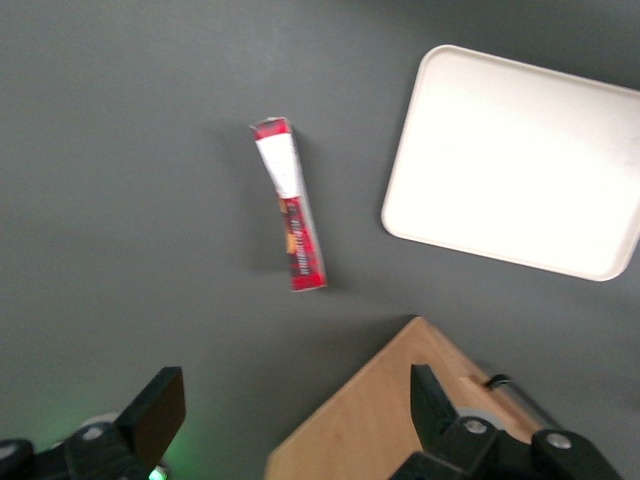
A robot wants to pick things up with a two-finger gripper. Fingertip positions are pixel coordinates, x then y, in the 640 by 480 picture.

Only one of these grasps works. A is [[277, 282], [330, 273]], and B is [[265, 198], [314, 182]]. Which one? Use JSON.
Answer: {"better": "B", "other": "off_balance"}

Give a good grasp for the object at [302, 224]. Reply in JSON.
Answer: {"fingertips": [[275, 210], [313, 201]]}

